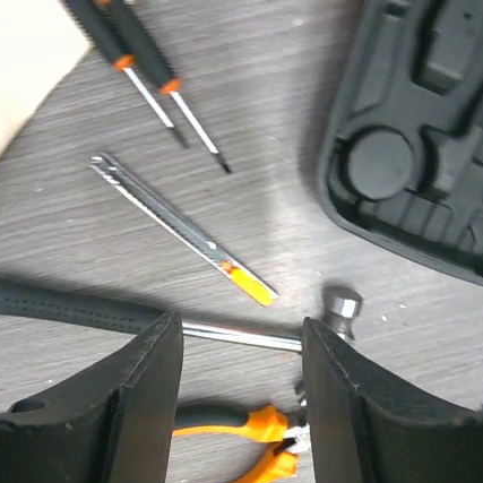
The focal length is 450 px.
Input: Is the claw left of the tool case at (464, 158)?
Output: Yes.
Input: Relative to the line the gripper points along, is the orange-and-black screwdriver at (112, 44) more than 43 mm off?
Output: Yes.
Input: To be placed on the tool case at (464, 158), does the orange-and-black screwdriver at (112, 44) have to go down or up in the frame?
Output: down
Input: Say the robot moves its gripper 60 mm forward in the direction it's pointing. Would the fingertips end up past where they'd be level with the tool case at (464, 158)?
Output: No.
